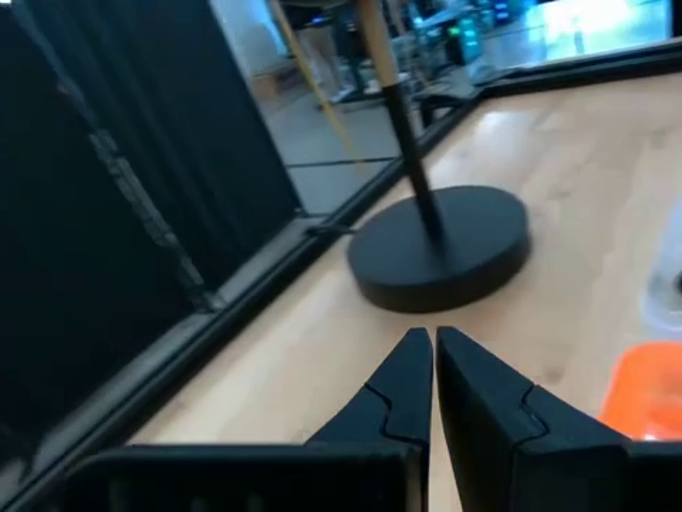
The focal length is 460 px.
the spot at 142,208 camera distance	75.4 in
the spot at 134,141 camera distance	74.5 in
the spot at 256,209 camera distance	94.4 in
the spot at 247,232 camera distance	92.4 in
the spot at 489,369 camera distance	3.1 in
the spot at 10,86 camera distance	62.0 in
